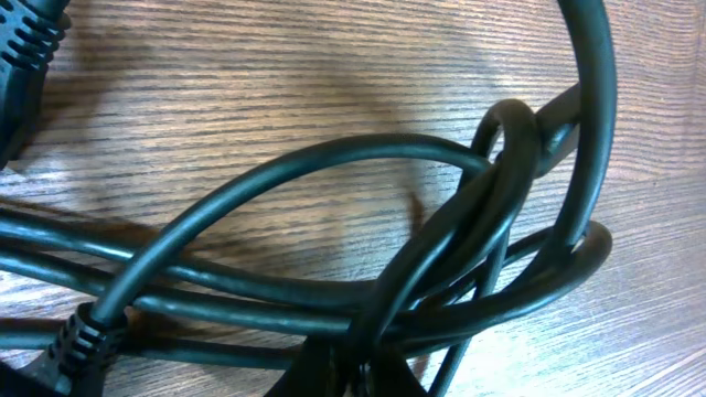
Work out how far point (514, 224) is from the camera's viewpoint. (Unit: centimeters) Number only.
14.7
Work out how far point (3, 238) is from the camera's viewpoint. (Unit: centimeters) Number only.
8.0
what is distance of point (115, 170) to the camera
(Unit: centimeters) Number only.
8.9
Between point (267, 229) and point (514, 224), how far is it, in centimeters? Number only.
10.0
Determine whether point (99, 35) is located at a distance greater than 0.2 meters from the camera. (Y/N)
N
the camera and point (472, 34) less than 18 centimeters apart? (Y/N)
Y
